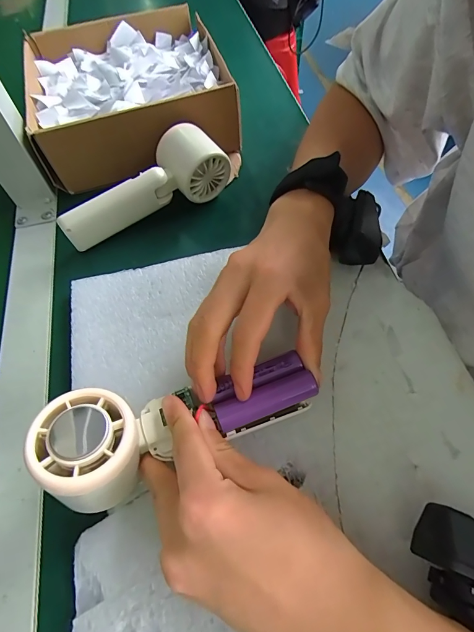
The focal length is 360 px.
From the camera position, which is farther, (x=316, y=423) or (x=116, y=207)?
(x=116, y=207)

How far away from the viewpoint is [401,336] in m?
0.271

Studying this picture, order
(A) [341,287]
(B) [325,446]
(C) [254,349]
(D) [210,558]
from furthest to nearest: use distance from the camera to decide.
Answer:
(A) [341,287] > (B) [325,446] > (C) [254,349] > (D) [210,558]

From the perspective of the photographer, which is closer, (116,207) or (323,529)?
(323,529)

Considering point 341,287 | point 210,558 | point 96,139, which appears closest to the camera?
point 210,558

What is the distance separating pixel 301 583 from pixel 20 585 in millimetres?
178

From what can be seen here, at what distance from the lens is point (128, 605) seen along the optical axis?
0.643 ft

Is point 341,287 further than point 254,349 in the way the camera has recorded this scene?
Yes

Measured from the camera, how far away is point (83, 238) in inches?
12.72

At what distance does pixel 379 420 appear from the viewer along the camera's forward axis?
0.241 m

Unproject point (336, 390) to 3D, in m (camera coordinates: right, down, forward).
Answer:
(0.071, 0.053, 0.254)

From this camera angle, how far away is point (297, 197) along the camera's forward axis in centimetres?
27.1

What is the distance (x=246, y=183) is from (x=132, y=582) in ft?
1.145

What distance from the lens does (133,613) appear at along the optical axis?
0.638ft

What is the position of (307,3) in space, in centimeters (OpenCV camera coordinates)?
(22.0, -97.9, 111.2)

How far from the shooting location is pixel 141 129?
338 mm

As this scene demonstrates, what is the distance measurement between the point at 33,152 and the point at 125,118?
0.094 m

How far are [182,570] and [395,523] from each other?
0.133 m

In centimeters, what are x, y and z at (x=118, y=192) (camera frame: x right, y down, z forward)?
(-10.5, -11.0, 31.6)

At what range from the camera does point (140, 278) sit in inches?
12.11

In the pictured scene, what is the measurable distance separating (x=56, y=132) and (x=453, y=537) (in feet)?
1.339

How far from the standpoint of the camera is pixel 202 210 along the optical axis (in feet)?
1.193

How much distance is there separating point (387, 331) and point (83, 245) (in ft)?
0.903
